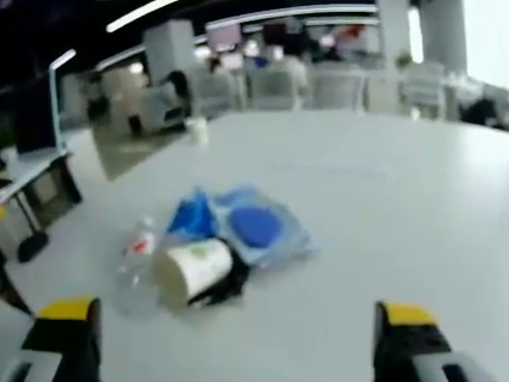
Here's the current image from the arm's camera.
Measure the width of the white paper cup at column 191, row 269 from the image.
5.8 cm.
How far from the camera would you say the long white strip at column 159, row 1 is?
345.0 cm.
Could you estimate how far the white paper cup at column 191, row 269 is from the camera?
27.5 cm.
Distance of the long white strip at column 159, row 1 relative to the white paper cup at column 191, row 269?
485.4 cm.
